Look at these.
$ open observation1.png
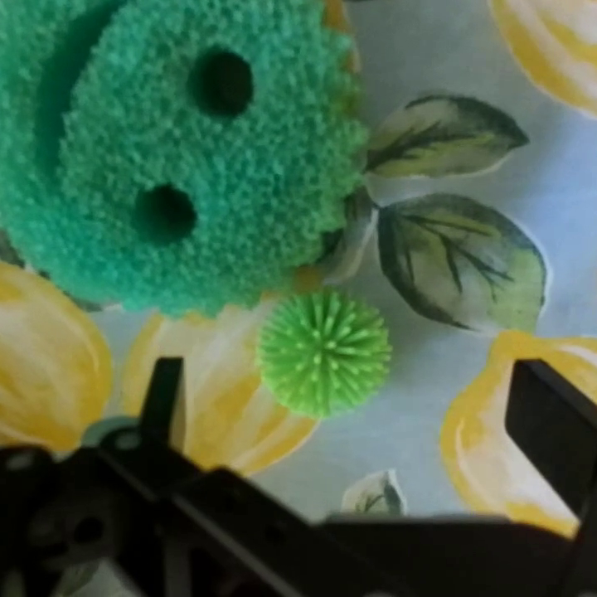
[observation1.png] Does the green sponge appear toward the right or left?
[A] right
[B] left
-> B
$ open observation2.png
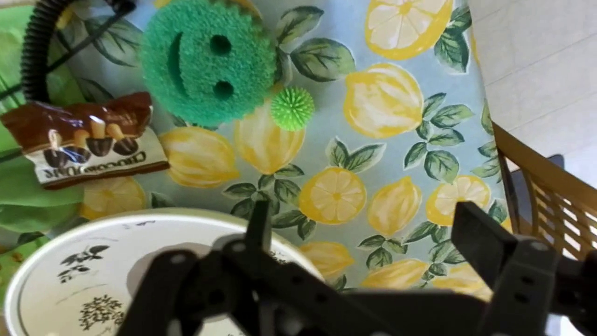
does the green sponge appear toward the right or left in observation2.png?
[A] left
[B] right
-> A
